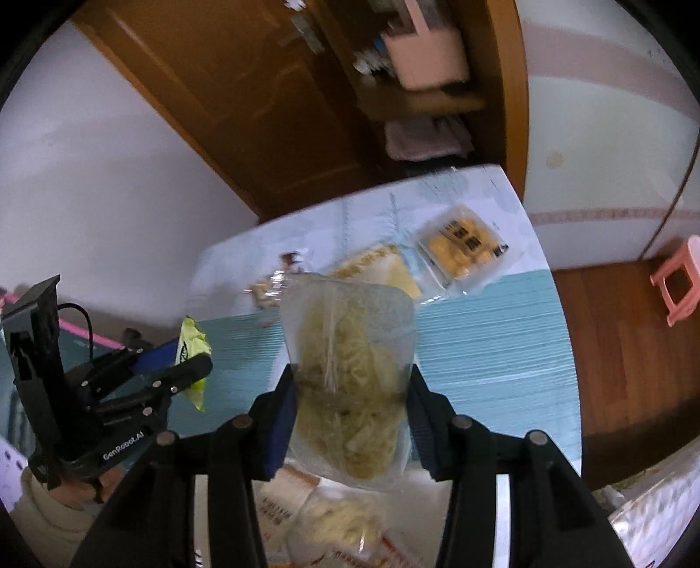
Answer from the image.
how far behind the packet seen at (192, 349), depth-wise, is the surface at (389, 168)?
(a) 1059 mm
(b) 1666 mm
a
What is the Euclidean distance between the surface at (393, 517) and the packet seen at (192, 349)?
(a) 147 mm
(b) 261 mm
b
what is distance between the surface at (389, 168) and the surface at (334, 506)
(a) 325 mm
(b) 2797 mm
(c) 666 mm
(d) 1365 mm
d
Give me the range from the camera to the surface at (393, 517).
(a) 40 mm
(b) 215 mm
(c) 122 mm
(d) 70 mm
b
Depth estimate for the surface at (199, 200), please.
(a) 2360 mm
(b) 251 mm
(c) 530 mm
(d) 1118 mm
d
What depth does the camera see the surface at (215, 355) at?
(a) 414 mm
(b) 241 mm
(c) 712 mm
a
distance from camera to the surface at (334, 506)?
(a) 417 mm
(b) 227 mm
b
depth check: the surface at (352, 186) beyond the surface at (399, 351)?
(a) Yes
(b) No
a
